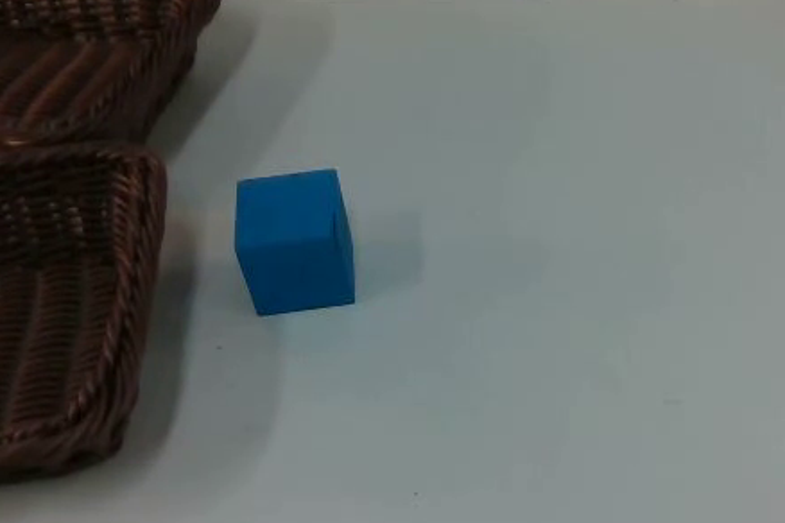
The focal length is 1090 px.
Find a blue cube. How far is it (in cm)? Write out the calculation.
Location: (291, 224)
Opposite edges: (285, 176), (301, 308)
Size in the image = √((301 − 285)² + (308 − 176)²) = 133 px
Physical size ≈ 6.6 cm
Distance from the camera = focal length × physical size / size in the image = 1090 × 6.6 / 133 = 54.1 cm
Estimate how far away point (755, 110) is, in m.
0.64
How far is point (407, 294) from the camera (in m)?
0.56
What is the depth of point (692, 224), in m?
0.58
